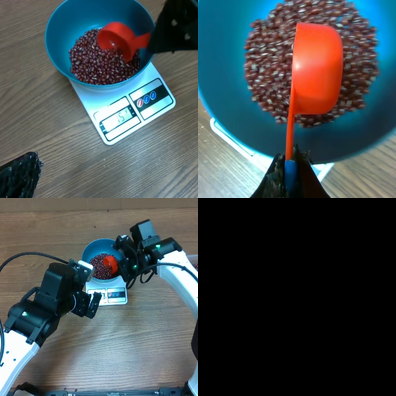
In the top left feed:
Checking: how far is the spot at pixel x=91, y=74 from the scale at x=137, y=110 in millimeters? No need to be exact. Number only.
102
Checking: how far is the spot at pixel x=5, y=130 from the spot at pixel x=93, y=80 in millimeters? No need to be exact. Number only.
184
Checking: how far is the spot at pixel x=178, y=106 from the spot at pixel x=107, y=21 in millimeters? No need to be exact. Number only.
212
